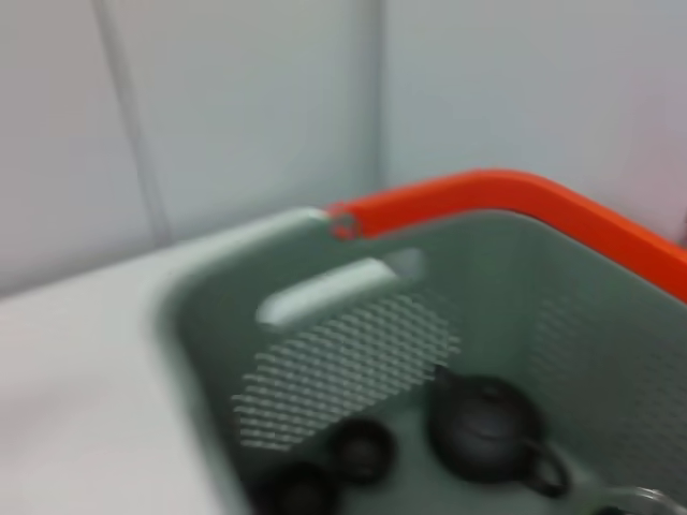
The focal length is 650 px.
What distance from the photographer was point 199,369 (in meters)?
0.35

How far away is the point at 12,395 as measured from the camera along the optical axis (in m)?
0.53

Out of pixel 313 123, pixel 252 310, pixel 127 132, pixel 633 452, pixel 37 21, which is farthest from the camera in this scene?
pixel 313 123

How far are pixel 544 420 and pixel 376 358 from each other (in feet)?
0.43

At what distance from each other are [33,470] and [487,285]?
0.35 metres

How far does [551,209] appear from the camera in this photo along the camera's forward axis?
0.41m

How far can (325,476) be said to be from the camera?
0.44 meters

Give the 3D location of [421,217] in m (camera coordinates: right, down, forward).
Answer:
(0.044, -0.026, 0.403)

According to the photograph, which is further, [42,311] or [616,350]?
[42,311]

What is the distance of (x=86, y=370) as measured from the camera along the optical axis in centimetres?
55.0

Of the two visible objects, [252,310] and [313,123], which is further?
[313,123]

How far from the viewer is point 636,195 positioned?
1.521 ft

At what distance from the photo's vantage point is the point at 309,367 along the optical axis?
42.2 cm

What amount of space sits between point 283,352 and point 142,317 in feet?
0.82

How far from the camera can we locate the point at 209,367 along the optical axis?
36.1 centimetres

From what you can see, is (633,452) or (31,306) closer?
(633,452)

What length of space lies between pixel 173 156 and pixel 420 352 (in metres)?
0.33

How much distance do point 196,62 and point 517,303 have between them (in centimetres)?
36.3

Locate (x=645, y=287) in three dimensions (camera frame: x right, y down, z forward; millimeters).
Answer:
(166, 15, 369)

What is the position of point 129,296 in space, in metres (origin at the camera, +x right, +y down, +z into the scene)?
(-0.212, 0.036, 0.626)

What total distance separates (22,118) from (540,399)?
0.48 meters

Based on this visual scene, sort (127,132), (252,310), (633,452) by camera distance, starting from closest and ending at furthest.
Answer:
(252,310) < (633,452) < (127,132)

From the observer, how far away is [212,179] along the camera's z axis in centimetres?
67.7
